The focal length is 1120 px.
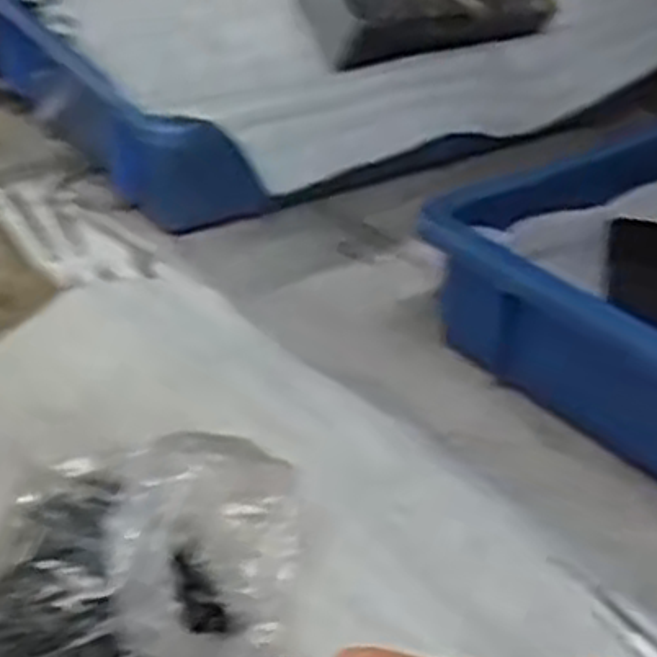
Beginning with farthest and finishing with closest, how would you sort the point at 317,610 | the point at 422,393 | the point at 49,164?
the point at 49,164 > the point at 422,393 > the point at 317,610

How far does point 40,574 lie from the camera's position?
0.371 metres

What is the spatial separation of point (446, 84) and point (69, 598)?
41.8 centimetres

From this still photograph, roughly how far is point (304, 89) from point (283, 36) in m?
0.055

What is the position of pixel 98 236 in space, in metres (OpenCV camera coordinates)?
(-0.133, -0.052, 0.665)

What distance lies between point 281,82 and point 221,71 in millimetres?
37

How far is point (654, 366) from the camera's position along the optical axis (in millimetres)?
470

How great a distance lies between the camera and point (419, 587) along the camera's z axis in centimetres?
43.7

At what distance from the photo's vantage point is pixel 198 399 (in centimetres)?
52.1

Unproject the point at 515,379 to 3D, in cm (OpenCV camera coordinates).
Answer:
(9.4, 2.6, 56.0)

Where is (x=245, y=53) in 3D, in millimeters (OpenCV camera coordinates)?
(-48, -159, 683)

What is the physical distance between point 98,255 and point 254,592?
0.295 meters

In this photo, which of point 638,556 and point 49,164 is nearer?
point 638,556

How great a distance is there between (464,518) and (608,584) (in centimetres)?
6.6

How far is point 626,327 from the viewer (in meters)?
0.482

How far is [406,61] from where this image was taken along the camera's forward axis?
680mm

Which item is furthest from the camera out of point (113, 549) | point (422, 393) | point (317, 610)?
point (422, 393)

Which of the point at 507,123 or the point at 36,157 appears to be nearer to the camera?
the point at 507,123

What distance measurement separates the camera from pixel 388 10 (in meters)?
0.691

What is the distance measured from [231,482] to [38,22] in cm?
40.9

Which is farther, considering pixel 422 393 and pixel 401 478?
pixel 422 393

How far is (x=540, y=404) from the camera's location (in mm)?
558

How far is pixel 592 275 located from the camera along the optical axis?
621mm
